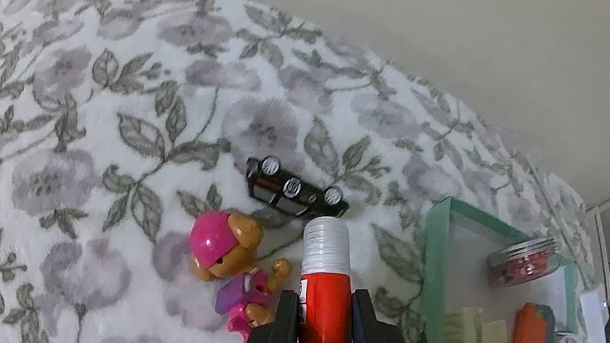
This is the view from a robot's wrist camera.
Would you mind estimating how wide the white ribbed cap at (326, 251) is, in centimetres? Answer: 1.8 centimetres
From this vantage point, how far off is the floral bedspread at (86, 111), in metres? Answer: 0.188 metres
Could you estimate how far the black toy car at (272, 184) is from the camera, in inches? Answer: 7.7 inches
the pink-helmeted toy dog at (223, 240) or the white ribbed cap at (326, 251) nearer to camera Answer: the white ribbed cap
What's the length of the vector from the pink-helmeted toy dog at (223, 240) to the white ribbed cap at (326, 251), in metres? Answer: 0.069 metres
